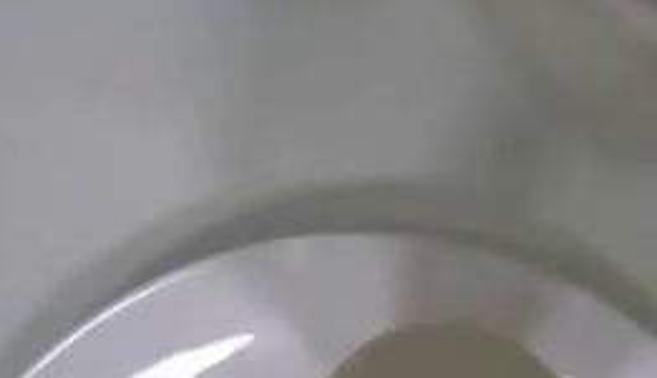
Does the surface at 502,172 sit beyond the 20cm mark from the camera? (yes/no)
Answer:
yes
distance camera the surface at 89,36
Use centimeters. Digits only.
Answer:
32.7
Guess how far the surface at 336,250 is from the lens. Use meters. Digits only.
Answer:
0.275
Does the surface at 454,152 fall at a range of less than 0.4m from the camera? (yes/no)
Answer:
yes
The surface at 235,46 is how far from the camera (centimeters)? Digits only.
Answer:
32.1
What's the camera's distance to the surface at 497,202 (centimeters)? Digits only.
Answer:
30.0
